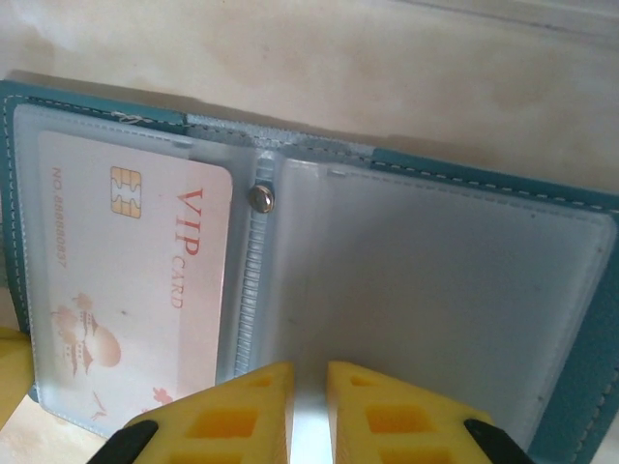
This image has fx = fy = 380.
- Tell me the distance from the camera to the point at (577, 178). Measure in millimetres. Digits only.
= 71
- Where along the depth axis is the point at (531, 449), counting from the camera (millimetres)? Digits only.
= 84
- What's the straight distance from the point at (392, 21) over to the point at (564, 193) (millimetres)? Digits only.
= 46
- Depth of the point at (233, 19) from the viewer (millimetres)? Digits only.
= 81
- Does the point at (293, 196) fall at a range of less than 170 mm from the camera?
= Yes.
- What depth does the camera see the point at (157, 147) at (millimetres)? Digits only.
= 83
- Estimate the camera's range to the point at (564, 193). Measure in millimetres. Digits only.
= 71
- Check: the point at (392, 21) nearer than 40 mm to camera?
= No.
